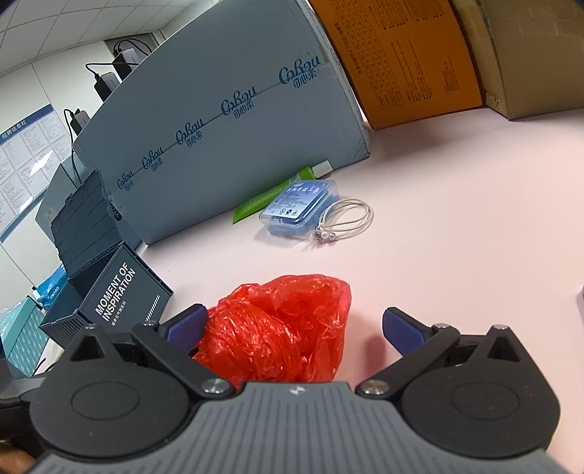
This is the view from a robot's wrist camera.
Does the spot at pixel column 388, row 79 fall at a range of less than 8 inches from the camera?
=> no
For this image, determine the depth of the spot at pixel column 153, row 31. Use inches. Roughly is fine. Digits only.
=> 112
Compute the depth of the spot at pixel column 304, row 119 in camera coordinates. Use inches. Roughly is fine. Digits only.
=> 12
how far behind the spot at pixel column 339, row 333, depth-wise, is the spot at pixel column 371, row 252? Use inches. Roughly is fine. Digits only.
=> 4
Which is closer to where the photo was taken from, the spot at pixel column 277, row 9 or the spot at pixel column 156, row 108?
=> spot at pixel column 277, row 9
